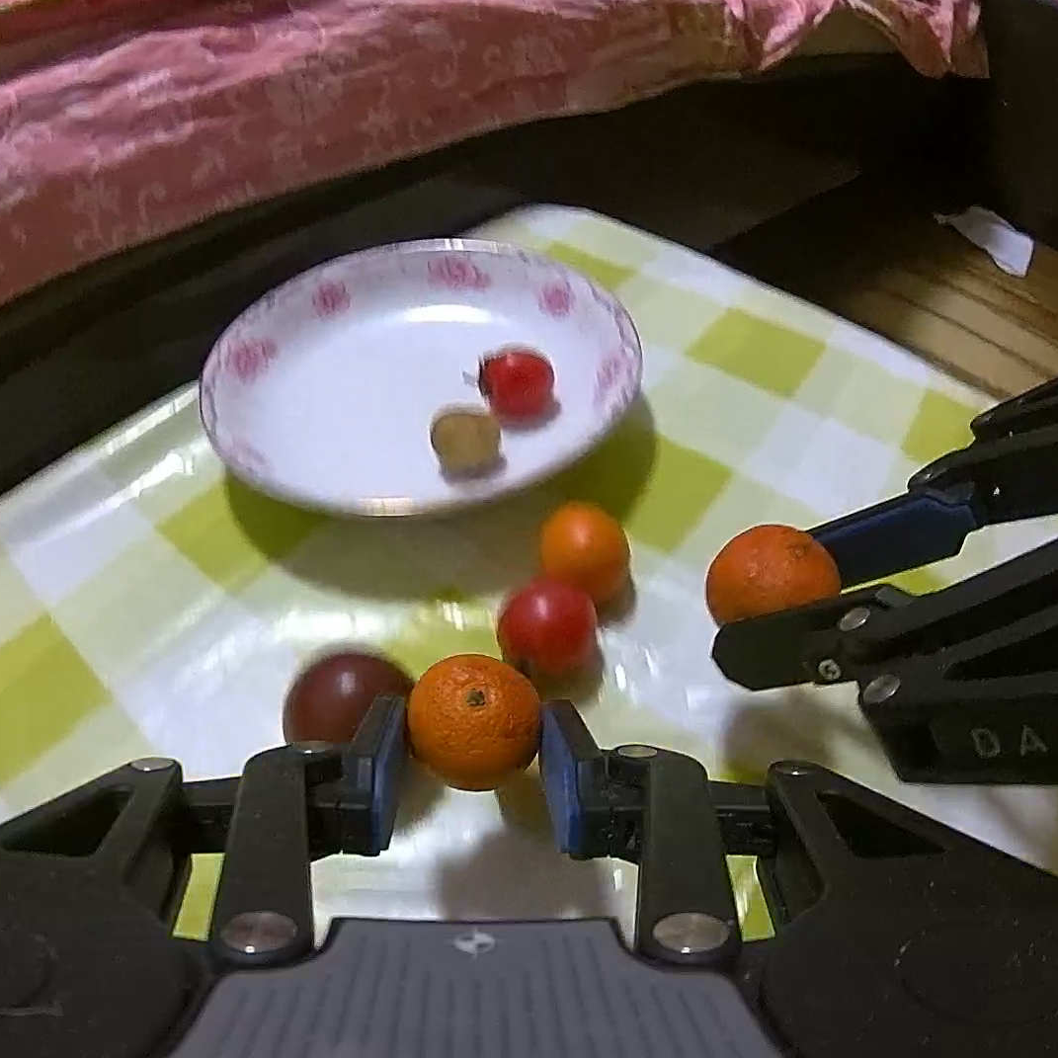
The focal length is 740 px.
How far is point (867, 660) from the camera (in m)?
0.130
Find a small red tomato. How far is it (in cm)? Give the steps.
Pixel: (546, 630)
Edge pixels: (502, 611), (595, 643)
Size in the image = sqrt((595 - 502)^2 + (643 - 611)^2) = 98 px
Physical size ≈ 3.0 cm
Depth = focal length * physical size / size in the image = 740 * 3.0 / 98 = 22.7 cm
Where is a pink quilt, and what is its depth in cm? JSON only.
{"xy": [97, 81], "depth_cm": 25.7}
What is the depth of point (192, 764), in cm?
20.8
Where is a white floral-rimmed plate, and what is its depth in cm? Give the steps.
Pixel: (321, 393)
Edge pixels: (202, 421), (636, 334)
Size in the image = sqrt((636 - 202)^2 + (421 - 334)^2) = 443 px
Physical size ≈ 17.7 cm
Depth = focal length * physical size / size in the image = 740 * 17.7 / 443 = 29.6 cm
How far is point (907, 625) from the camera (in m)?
0.121
